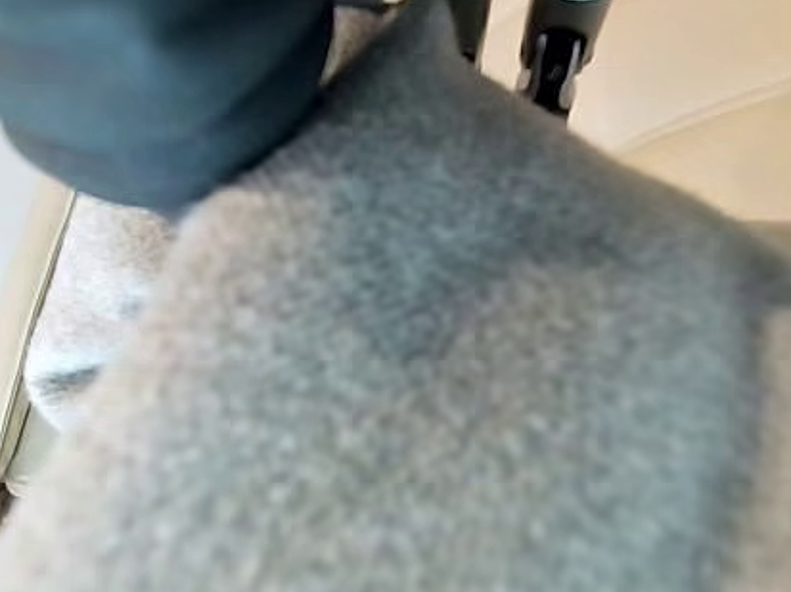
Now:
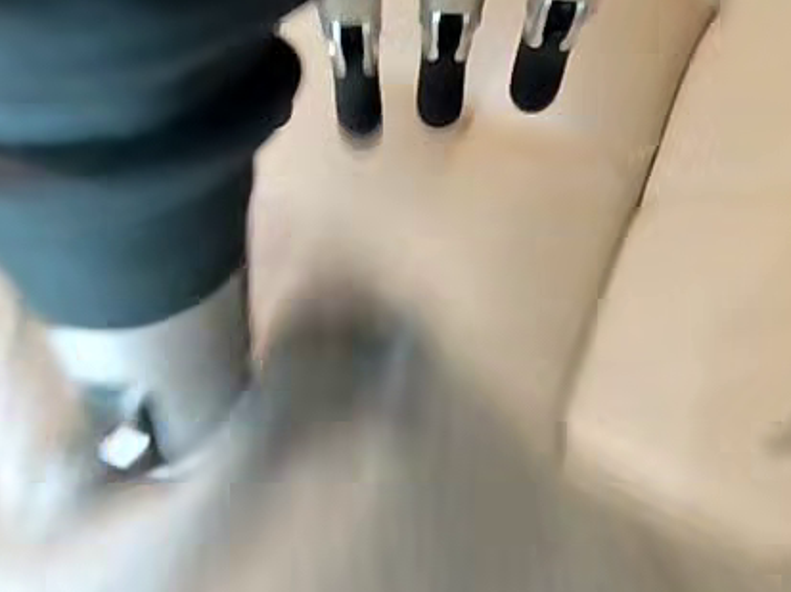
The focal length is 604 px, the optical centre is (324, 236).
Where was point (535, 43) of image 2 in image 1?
on the gripper
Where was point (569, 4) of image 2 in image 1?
on the gripper
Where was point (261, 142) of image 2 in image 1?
moved
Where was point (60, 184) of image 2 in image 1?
moved
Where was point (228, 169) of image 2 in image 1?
on the gripper
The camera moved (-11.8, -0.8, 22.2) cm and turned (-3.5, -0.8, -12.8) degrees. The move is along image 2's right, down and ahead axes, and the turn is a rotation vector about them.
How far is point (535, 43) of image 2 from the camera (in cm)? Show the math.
Match in image 1: it moves with the camera, so can't triangulate
Estimated depth ≈ 15.5 cm
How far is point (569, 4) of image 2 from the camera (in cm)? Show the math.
Match in image 1: it moves with the camera, so can't triangulate
Estimated depth ≈ 13.6 cm
